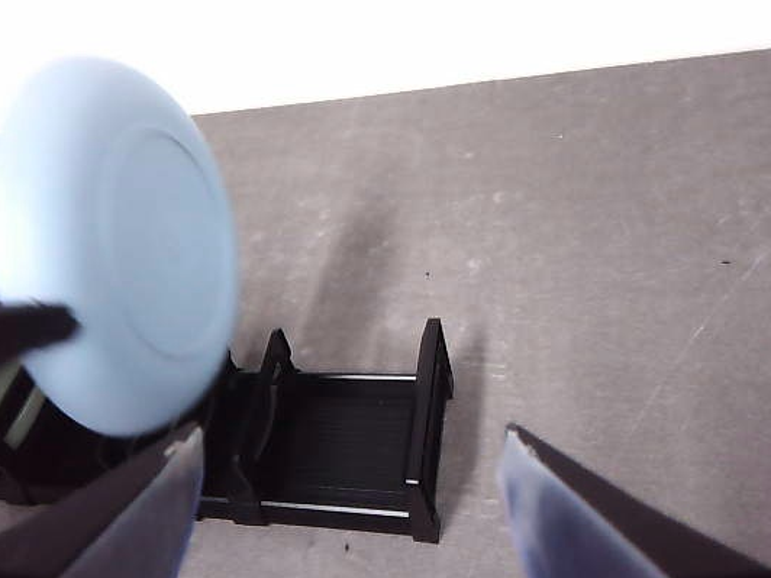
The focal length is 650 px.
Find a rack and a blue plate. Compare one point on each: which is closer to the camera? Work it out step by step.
Rack: at (344, 470), depth: about 44.8 cm
Blue plate: at (118, 244), depth: about 27.8 cm
Depths: 27.8 < 44.8
Closer to the camera: blue plate
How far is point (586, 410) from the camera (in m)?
0.44
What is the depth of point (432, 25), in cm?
69.2
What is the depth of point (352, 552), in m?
0.41
